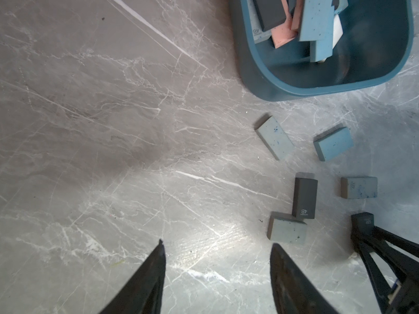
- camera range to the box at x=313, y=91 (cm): 14.2
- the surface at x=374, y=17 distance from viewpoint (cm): 17.6
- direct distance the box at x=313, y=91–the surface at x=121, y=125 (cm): 18.9
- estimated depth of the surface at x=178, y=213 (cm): 20.1
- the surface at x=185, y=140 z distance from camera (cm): 19.9
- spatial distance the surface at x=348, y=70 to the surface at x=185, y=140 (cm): 21.3
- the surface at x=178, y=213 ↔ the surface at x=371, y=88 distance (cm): 29.1
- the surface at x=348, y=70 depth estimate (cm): 20.4
